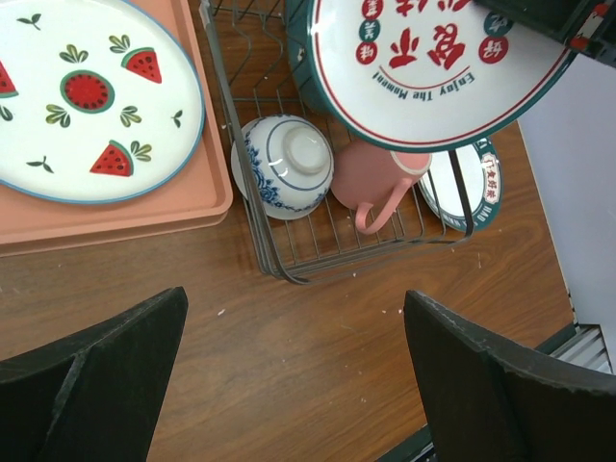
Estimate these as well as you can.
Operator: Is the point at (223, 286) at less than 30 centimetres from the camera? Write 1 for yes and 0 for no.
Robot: 0
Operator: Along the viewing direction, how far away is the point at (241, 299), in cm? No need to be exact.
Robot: Looks like 40 centimetres.
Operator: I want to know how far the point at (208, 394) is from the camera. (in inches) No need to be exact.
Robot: 14 inches from the camera.
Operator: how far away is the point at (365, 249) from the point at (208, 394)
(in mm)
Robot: It comes to 249 millimetres.
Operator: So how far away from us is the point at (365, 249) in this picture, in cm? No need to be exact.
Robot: About 49 centimetres.
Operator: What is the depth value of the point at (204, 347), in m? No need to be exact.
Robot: 0.37 metres, roughly.
